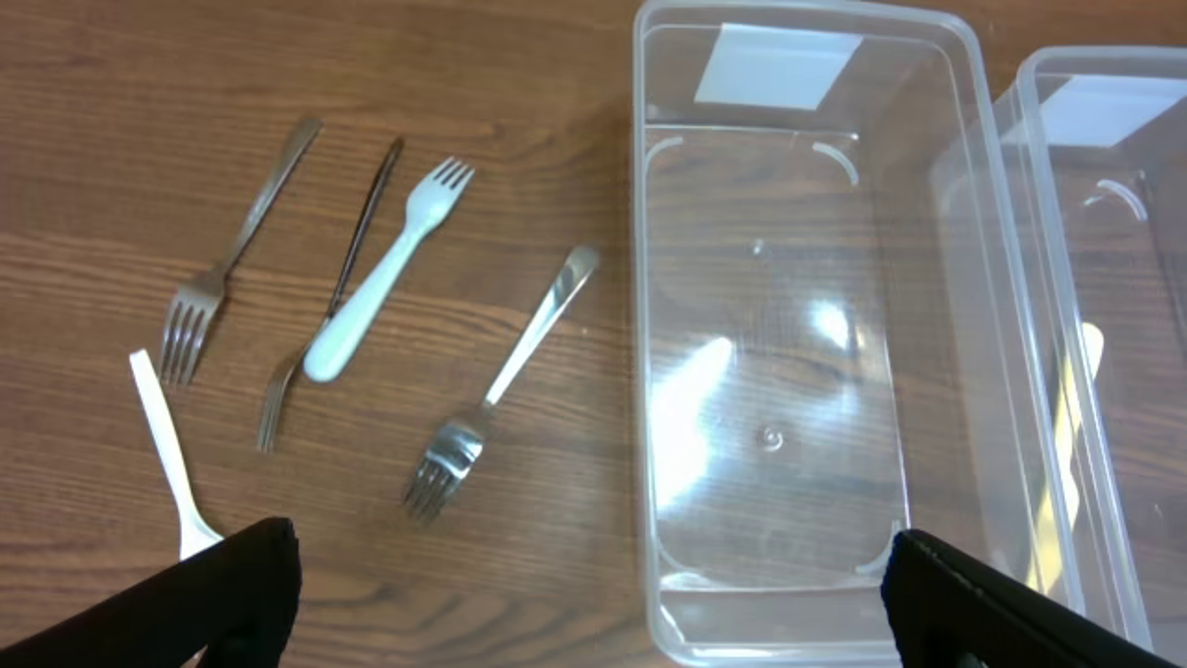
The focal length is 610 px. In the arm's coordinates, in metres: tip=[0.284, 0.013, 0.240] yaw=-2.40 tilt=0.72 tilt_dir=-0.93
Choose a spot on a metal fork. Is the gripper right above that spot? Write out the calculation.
Metal fork: at (455, 446)
Where the gripper would land: (551, 510)
Gap right in the image ≈ -0.055 m
Gap up in the image ≈ 0.034 m
Image right, in the arm's axes = (cos(yaw), sin(yaw)) = (cos(-2.40), sin(-2.40)) = (-0.737, -0.675)
Image up, in the arm's axes = (-sin(yaw), cos(yaw)) = (0.675, -0.737)
Move = gap right * image right + gap up * image up = -0.055 * (-0.737, -0.675) + 0.034 * (0.675, -0.737) = (0.063, 0.012) m
Goal = tip + move = (0.284, 0.013) + (0.063, 0.012) = (0.347, 0.025) m
Length of the move = sqrt(0.063^2 + 0.012^2) = 0.064 m
Lined up (within 0.02 m)? 0.064 >= 0.02, so no
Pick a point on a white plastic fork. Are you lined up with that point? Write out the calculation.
White plastic fork: at (434, 195)
Where the gripper would land: (551, 510)
Gap right in the image ≈ -0.077 m
Gap up in the image ≈ 0.183 m
Image right, in the arm's axes = (cos(yaw), sin(yaw)) = (cos(-2.40), sin(-2.40)) = (-0.737, -0.675)
Image up, in the arm's axes = (-sin(yaw), cos(yaw)) = (0.675, -0.737)
Move = gap right * image right + gap up * image up = -0.077 * (-0.737, -0.675) + 0.183 * (0.675, -0.737) = (0.180, -0.083) m
Goal = tip + move = (0.284, 0.013) + (0.180, -0.083) = (0.464, -0.070) m
Length of the move = sqrt(0.180^2 + (-0.083)^2) = 0.198 m
Lined up (within 0.02 m)? 0.198 >= 0.02, so no
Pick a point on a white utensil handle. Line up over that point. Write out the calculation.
White utensil handle: at (340, 336)
Where the gripper would land: (551, 510)
Gap right in the image ≈ -0.124 m
Gap up in the image ≈ 0.093 m
Image right, in the arm's axes = (cos(yaw), sin(yaw)) = (cos(-2.40), sin(-2.40)) = (-0.737, -0.675)
Image up, in the arm's axes = (-sin(yaw), cos(yaw)) = (0.675, -0.737)
Move = gap right * image right + gap up * image up = -0.124 * (-0.737, -0.675) + 0.093 * (0.675, -0.737) = (0.154, 0.015) m
Goal = tip + move = (0.284, 0.013) + (0.154, 0.015) = (0.438, 0.028) m
Length of the move = sqrt(0.154^2 + 0.015^2) = 0.155 m
Lined up to begin with (within 0.02 m)? 0.155 >= 0.02, so no
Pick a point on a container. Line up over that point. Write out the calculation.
Container: at (1089, 110)
Where the gripper would land: (551, 510)
Gap right in the image ≈ 0.319 m
Gap up in the image ≈ 0.238 m
Image right, in the arm's axes = (cos(yaw), sin(yaw)) = (cos(-2.40), sin(-2.40)) = (-0.737, -0.675)
Image up, in the arm's axes = (-sin(yaw), cos(yaw)) = (0.675, -0.737)
Move = gap right * image right + gap up * image up = 0.319 * (-0.737, -0.675) + 0.238 * (0.675, -0.737) = (-0.074, -0.391) m
Goal = tip + move = (0.284, 0.013) + (-0.074, -0.391) = (0.210, -0.378) m
Length of the move = sqrt((-0.074)^2 + (-0.391)^2) = 0.398 m
Lined up to begin with (within 0.02 m)? 0.398 >= 0.02, so no
